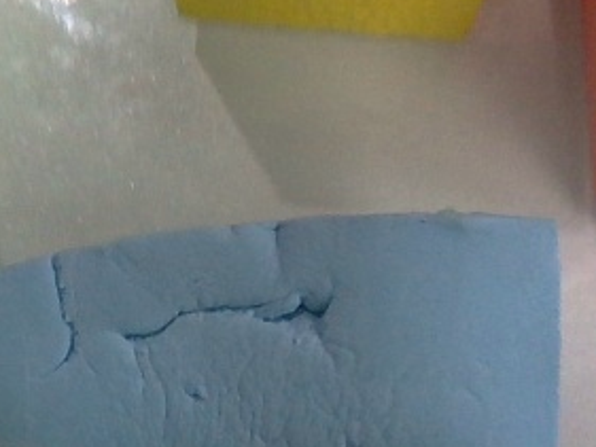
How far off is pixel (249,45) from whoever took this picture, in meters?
0.19m

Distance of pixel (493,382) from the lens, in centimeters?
8cm

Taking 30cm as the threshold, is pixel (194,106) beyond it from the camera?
no

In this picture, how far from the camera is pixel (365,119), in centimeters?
18cm

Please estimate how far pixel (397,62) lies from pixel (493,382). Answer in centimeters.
12cm

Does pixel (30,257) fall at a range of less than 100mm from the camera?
no

